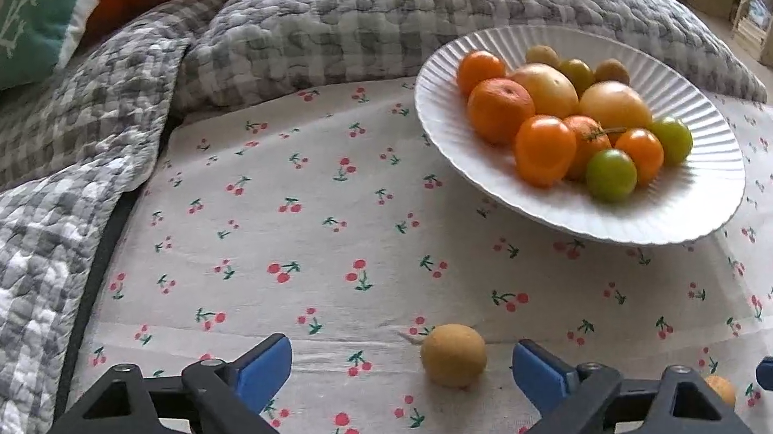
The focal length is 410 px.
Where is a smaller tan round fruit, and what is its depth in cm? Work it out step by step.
Pixel: (454, 349)
Edges: (420, 356), (486, 356)
Span in pixels = 486 - 420 = 66 px
Physical span ≈ 2.6 cm
Depth = focal length * physical span / span in pixels = 410 * 2.6 / 66 = 16.2 cm
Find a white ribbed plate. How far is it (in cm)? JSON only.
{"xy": [691, 200], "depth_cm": 17.7}
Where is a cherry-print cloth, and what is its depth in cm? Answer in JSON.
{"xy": [312, 215], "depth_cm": 22.6}
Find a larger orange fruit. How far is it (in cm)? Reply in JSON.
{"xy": [499, 105], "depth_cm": 19.8}
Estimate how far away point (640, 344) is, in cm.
16.6
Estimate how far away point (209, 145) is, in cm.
26.9
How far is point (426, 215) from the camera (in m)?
0.22
